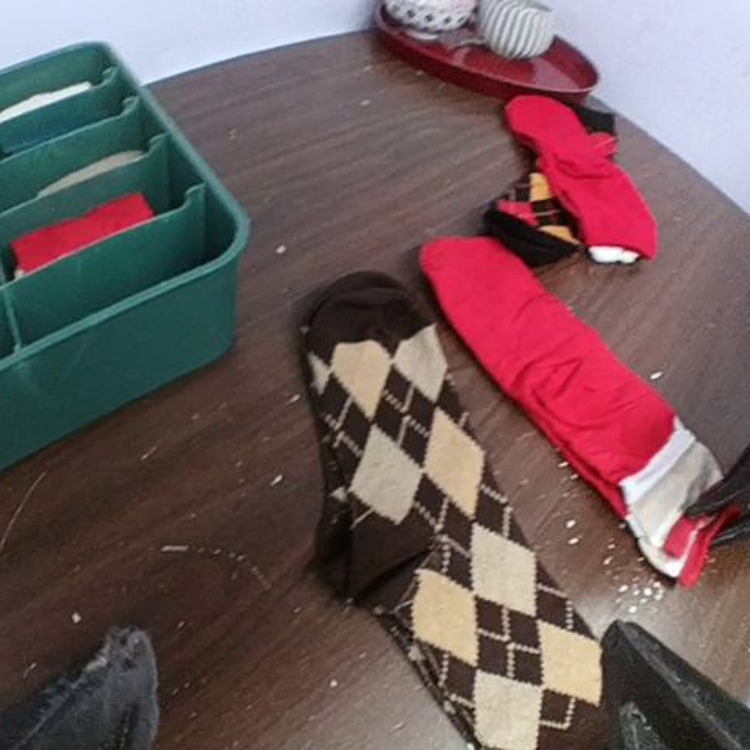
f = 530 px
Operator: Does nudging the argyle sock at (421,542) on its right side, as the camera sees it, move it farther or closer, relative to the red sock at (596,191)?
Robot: farther
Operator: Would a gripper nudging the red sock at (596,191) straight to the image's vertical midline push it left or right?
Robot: left
